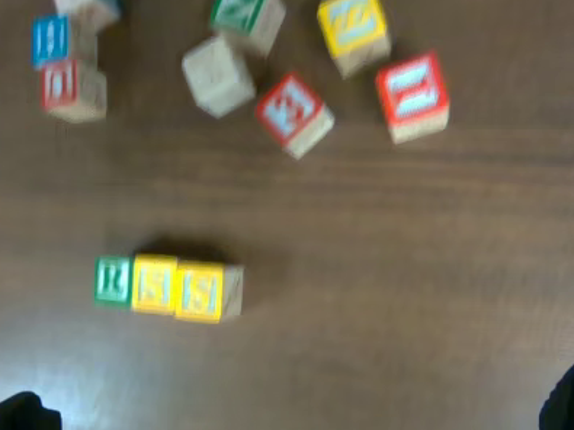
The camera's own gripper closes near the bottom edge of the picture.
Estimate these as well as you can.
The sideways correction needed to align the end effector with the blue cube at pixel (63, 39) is 14.5 cm left.
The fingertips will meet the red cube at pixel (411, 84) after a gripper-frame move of 6.8 cm right, 4.8 cm up and 18.2 cm forward.
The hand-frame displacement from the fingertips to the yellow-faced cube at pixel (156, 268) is 7.4 cm left, 5.7 cm down and 18.3 cm forward.
